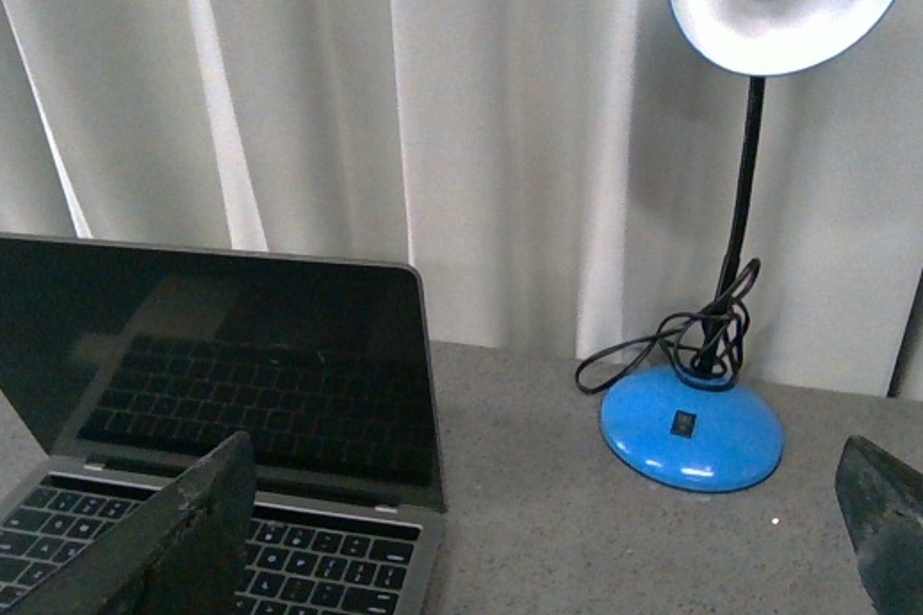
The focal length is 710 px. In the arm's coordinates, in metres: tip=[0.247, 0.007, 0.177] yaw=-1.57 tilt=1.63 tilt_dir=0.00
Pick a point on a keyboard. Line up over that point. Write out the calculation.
Keyboard: at (321, 583)
Where the gripper would land: below the image
Offset right in the image ≈ -0.109 m
Offset up in the image ≈ 0.224 m
Image right, in the arm's axes = (cos(yaw), sin(yaw)) = (cos(-1.57), sin(-1.57)) = (0.001, -1.000)
Image up, in the arm's axes = (-sin(yaw), cos(yaw)) = (1.000, 0.001)
Move = offset right × image right + offset up × image up = -0.109 × (0.001, -1.000) + 0.224 × (1.000, 0.001) = (0.224, 0.109) m
Target = tip + move = (0.247, 0.007) + (0.224, 0.109) = (0.471, 0.116) m
Distance to move = √(0.224² + 0.109²) = 0.249 m
Lined up before the move (within 0.02 m)? 0.249 ≥ 0.02, so no
